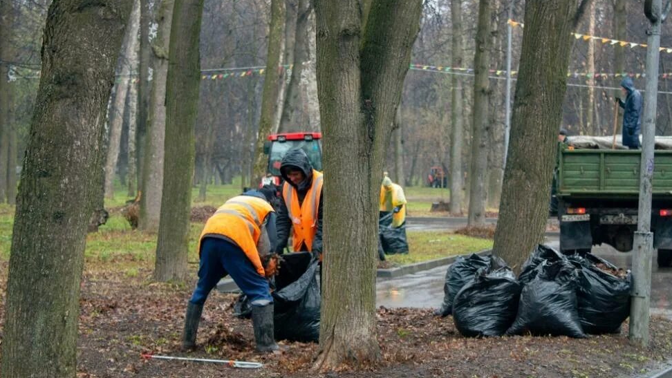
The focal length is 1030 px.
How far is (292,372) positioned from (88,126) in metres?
3.04

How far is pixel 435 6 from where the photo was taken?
30.3m

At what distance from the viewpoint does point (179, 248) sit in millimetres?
13710

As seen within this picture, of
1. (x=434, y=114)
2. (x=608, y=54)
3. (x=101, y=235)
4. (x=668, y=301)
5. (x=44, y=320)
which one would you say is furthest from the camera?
(x=434, y=114)

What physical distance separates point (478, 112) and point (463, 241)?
3394 mm

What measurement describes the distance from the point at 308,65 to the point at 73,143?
3166 centimetres

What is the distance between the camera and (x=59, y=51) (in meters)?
4.91

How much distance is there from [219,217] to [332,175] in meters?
1.17

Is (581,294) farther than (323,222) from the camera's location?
Yes

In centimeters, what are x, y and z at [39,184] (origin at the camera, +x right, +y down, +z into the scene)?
(-136, -2, 477)

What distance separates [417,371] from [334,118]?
192 centimetres

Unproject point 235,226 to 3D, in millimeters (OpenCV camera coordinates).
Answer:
(-783, 291, 8071)

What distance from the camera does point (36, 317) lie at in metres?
4.73

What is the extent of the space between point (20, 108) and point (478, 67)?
99.3 feet

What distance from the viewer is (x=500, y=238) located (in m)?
10.9

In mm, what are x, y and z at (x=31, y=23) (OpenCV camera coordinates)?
(-11248, -6104, 38698)

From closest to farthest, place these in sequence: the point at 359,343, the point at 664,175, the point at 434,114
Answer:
1. the point at 359,343
2. the point at 664,175
3. the point at 434,114

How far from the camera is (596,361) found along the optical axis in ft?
27.8

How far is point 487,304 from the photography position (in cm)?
952

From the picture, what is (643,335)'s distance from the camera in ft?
30.6

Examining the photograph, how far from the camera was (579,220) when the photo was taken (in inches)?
720

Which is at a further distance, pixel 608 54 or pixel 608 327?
pixel 608 54

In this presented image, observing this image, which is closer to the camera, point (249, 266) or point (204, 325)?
point (249, 266)
